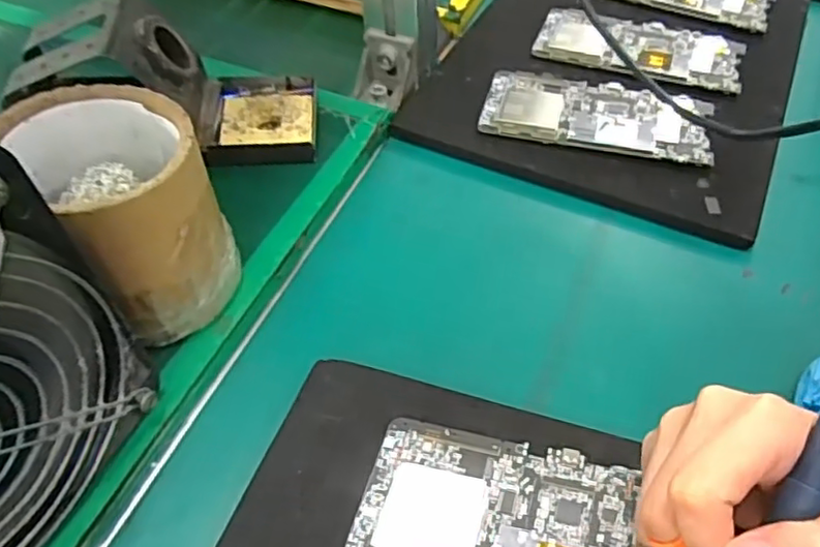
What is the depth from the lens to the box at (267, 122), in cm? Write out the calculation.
Edge pixels: (203, 146), (316, 145)
Physical span across the line of sight ≈ 7.2 cm
Apparent span = sqrt((316 - 203)^2 + (146 - 145)^2) = 113 px
Focal length ≈ 650 px
Distance = focal length * physical span / apparent span = 650 * 7.2 / 113 = 41.4 cm
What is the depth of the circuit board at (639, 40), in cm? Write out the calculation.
Edge pixels: (538, 32), (740, 70)
Physical span across the line of sight ≈ 15.8 cm
Apparent span = sqrt((740 - 538)^2 + (70 - 32)^2) = 206 px
Distance = focal length * physical span / apparent span = 650 * 15.8 / 206 = 49.9 cm
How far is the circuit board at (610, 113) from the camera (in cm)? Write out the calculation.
Edge pixels: (482, 107), (711, 143)
Physical span across the line of sight ≈ 16.0 cm
Apparent span = sqrt((711 - 482)^2 + (143 - 107)^2) = 232 px
Distance = focal length * physical span / apparent span = 650 * 16.0 / 232 = 44.8 cm
